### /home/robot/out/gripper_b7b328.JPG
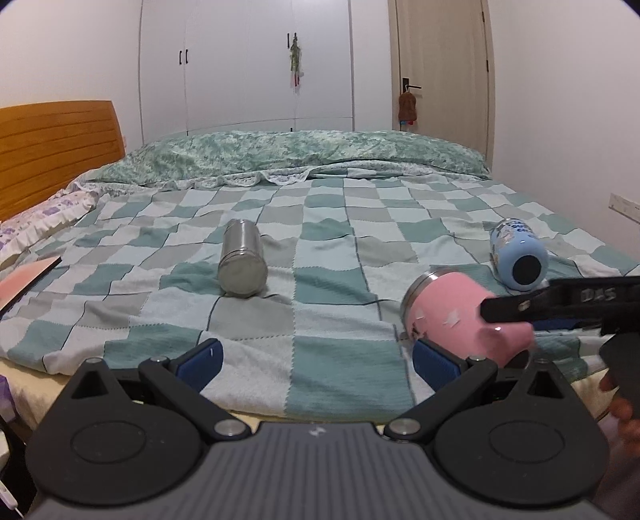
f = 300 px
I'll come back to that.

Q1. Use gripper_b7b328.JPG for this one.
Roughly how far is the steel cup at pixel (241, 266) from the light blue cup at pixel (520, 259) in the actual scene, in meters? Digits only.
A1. 0.366

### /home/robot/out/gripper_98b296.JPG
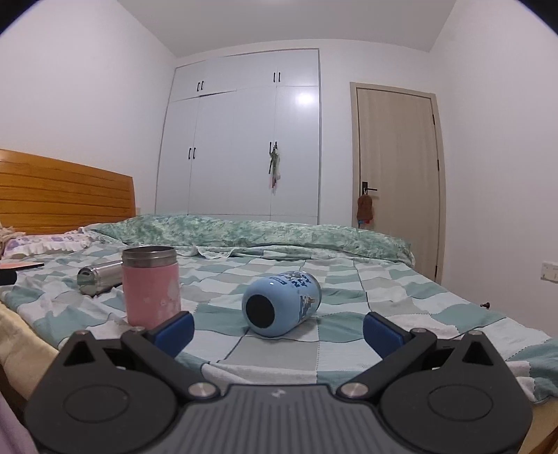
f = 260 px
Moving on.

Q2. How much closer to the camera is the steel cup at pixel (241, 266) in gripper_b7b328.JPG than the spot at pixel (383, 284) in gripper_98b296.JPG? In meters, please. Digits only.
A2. 0.259

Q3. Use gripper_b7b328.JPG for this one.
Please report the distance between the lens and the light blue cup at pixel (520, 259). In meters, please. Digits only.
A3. 0.337

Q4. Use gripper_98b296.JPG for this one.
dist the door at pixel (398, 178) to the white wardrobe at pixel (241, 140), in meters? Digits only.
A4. 1.540

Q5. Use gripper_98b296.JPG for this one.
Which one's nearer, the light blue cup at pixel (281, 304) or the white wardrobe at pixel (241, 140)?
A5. light blue cup

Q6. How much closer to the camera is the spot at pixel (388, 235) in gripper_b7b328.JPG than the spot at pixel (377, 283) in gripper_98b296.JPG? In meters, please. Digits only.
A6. 0.089

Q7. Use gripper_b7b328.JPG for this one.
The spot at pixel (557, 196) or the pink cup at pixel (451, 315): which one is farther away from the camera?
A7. spot at pixel (557, 196)

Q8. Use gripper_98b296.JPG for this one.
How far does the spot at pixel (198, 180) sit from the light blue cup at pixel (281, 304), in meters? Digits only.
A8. 2.428

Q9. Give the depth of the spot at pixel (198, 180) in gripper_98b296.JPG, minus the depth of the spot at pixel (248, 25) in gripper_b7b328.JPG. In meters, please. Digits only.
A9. 0.803

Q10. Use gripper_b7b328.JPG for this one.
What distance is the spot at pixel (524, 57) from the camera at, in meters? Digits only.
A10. 1.403

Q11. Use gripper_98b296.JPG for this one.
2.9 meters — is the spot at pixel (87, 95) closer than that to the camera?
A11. yes

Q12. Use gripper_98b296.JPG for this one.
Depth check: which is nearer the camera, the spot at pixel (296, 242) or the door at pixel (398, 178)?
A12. spot at pixel (296, 242)

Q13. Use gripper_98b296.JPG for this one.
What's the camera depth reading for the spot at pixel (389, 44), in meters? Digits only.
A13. 2.001

